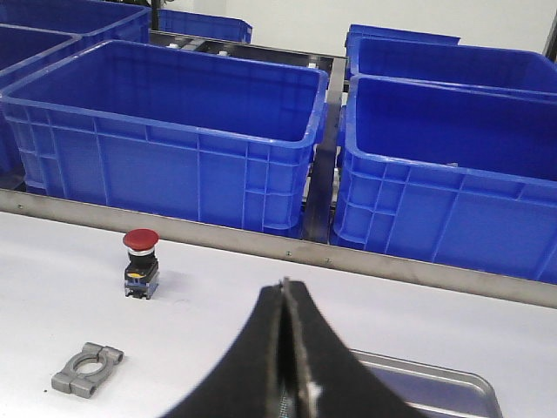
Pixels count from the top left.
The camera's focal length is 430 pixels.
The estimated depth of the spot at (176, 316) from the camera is 485 millimeters.
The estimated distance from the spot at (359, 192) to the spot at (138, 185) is 305 millimeters.
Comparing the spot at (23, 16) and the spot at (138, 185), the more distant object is the spot at (23, 16).
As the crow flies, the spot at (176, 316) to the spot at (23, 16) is 1044 millimeters.
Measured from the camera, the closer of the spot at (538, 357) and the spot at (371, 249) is the spot at (538, 357).
